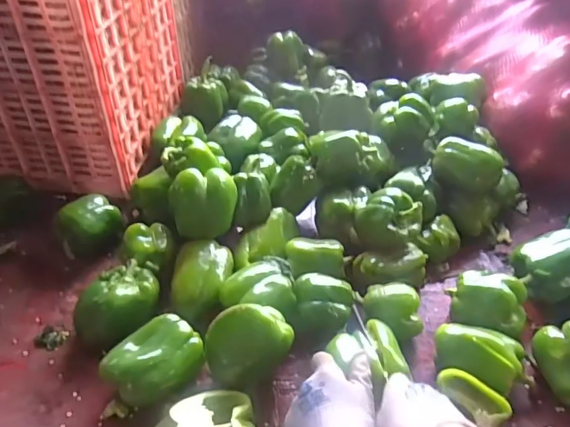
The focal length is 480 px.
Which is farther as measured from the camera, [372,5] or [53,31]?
[372,5]

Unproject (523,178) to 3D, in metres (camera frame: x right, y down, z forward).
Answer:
(0.460, -0.067, 0.938)

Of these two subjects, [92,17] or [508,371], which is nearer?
[508,371]

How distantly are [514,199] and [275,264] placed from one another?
507mm

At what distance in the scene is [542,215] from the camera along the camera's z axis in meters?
0.890

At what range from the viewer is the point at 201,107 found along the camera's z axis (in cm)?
111.3

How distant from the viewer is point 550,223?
87.6 centimetres

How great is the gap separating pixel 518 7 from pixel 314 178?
0.653 meters

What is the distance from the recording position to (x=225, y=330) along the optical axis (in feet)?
1.900

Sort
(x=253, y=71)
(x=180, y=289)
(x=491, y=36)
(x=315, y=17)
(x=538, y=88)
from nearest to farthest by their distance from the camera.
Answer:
(x=180, y=289) < (x=538, y=88) < (x=491, y=36) < (x=253, y=71) < (x=315, y=17)

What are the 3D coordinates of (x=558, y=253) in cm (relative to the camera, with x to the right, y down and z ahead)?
(38.6, 5.6, 68.4)

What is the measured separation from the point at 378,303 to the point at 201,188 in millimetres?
291

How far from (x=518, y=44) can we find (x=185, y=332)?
898 millimetres

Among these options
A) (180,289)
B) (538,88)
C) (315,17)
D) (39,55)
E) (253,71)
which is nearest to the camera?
(180,289)

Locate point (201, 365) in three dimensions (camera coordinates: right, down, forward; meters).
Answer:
(-0.103, 0.187, 0.593)

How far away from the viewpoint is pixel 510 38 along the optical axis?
1035mm

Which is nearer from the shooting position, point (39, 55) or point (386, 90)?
point (39, 55)

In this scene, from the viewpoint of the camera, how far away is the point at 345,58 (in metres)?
1.384

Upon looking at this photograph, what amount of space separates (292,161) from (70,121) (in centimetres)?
38.2

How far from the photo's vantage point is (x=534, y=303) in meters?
0.709

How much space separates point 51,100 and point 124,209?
22.1cm

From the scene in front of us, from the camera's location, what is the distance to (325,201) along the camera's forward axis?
77.7 centimetres

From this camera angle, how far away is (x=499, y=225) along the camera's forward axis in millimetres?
856
